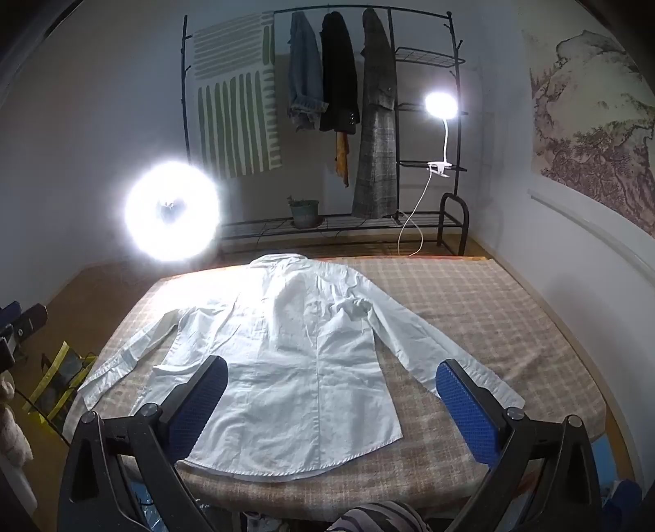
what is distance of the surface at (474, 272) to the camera 0.660 m
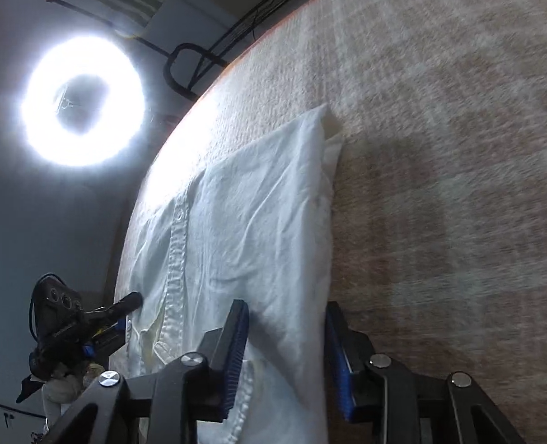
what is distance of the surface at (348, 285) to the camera 0.135 m
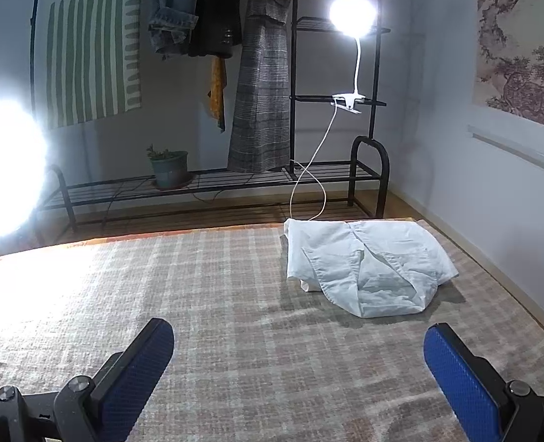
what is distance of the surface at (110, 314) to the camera 0.399 m
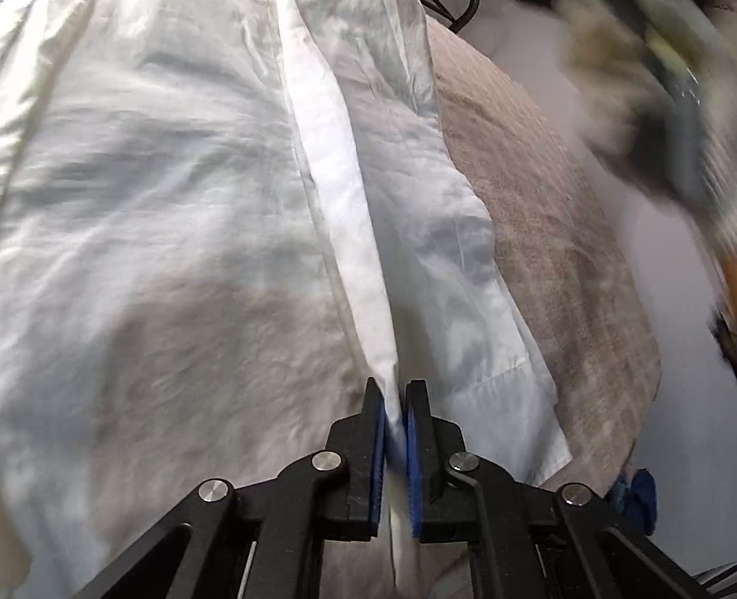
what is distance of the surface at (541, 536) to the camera 0.059 m
